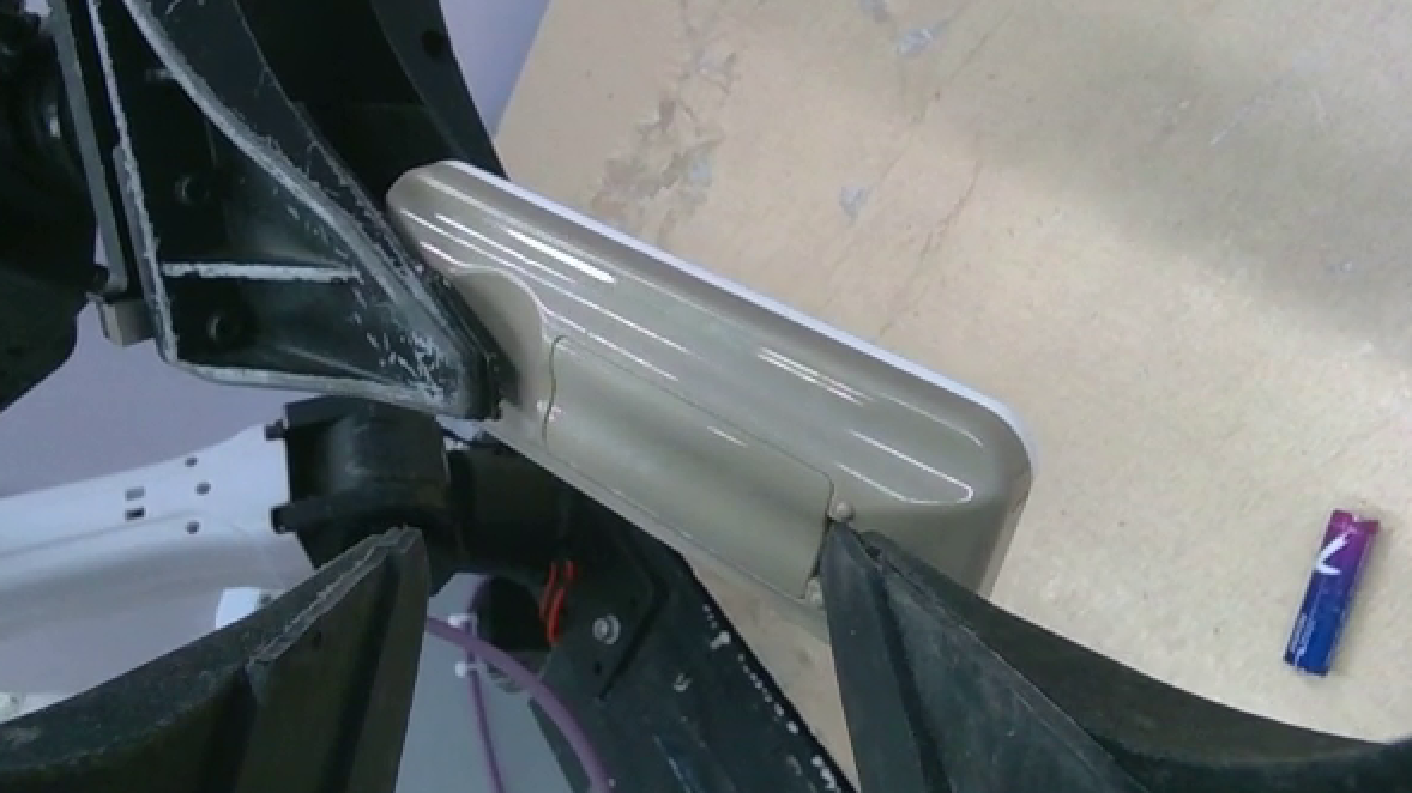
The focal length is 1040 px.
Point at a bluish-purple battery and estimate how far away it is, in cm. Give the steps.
Pixel: (1350, 530)
Endpoints: (1301, 671), (1357, 515)
Span in the image = sqrt((1357 - 1301)**2 + (671 - 515)**2) = 166 px
Physical span ~ 4.3 cm
Depth = focal length * physical span / span in the image = 1040 * 4.3 / 166 = 26.9 cm
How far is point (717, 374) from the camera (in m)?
0.161
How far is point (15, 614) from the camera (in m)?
0.441
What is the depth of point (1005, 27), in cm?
39.0
